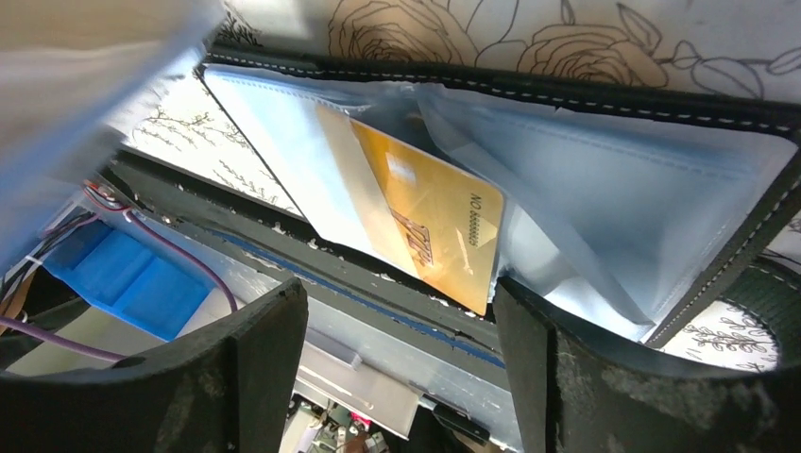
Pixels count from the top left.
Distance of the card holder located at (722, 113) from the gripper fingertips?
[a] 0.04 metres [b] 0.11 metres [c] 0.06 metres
b

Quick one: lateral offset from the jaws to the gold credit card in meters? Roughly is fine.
0.01 metres right

